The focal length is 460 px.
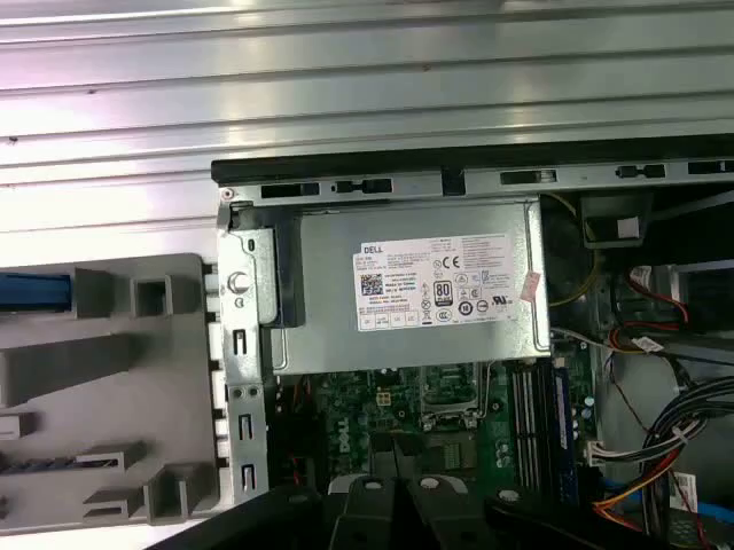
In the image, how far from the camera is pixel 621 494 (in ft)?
1.050

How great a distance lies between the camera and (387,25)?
390 mm

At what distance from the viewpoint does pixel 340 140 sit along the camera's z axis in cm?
38.5

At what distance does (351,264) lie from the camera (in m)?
0.219

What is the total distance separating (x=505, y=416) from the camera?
0.358 metres

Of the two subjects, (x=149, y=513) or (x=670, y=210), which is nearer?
(x=670, y=210)

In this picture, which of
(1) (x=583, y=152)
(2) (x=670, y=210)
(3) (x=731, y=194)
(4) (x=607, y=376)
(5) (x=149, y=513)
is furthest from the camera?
(4) (x=607, y=376)

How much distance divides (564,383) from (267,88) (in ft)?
1.108

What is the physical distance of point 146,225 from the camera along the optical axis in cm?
37.8

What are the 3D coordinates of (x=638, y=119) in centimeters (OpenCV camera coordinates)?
(23.9, -14.0, 39.3)

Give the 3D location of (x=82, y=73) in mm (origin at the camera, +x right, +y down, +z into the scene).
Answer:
(-240, -175, 382)

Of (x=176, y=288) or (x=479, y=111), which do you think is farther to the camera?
(x=479, y=111)

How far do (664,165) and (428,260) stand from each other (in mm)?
122

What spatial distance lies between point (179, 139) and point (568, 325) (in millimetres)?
356

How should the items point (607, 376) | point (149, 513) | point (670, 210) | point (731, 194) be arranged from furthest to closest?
point (607, 376), point (149, 513), point (670, 210), point (731, 194)

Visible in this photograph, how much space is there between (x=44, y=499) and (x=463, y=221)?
390 mm

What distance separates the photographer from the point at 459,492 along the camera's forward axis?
11.5 centimetres

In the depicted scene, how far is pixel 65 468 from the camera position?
339mm

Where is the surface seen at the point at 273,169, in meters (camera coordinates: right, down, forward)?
(-0.041, -0.050, 0.206)

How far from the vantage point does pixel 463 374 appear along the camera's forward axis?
358mm

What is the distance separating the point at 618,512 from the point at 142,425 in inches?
14.53

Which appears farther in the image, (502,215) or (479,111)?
(479,111)

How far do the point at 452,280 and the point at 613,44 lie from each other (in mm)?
324
